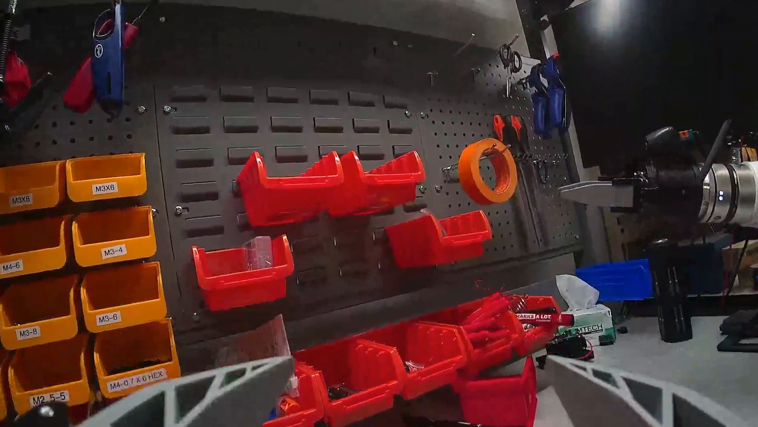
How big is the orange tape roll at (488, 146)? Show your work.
True size ≈ 11.7 cm
Edge pixels: (482, 139), (492, 203)
Apparent size = √((492 - 482)² + (203 - 139)²) = 65 px
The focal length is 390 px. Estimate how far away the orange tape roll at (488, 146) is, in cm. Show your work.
Distance = focal length · true size / apparent size = 390 · 11.7 / 65 = 70.2 cm
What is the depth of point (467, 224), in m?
0.653
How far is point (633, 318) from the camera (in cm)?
100.1
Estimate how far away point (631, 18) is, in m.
0.727
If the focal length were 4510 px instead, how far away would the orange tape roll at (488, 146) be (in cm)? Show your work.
Distance = focal length · true size / apparent size = 4510 · 11.7 / 65 = 811.8 cm
